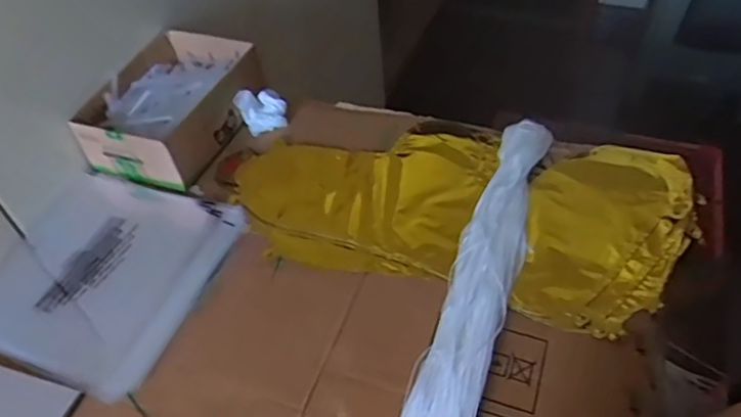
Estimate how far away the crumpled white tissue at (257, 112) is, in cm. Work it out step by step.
Edges: (234, 105), (287, 105)
Actual size ~ 6.0 cm
Apparent size = 287 - 234 = 53 px
Focal length ~ 620 px
Depth = focal length * actual size / apparent size = 620 * 6.0 / 53 = 70.2 cm
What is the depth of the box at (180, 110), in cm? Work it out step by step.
Edges: (108, 172), (241, 41)
Actual size ~ 21.4 cm
Apparent size = sqrt((241 - 108)**2 + (172 - 41)**2) = 187 px
Depth = focal length * actual size / apparent size = 620 * 21.4 / 187 = 71.0 cm
